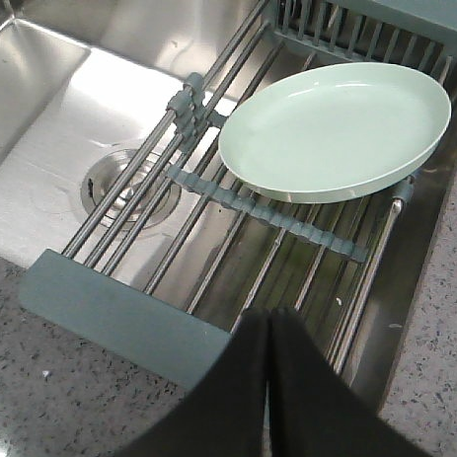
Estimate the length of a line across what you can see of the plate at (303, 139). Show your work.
Physical size ≈ 17.7 cm
Edge pixels: (221, 156), (450, 110)
Size in pixels = sqrt((450 - 221)^2 + (156 - 110)^2) = 234 px
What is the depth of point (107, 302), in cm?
27.6
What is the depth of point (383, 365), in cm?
27.3
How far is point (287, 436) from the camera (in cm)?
7.0
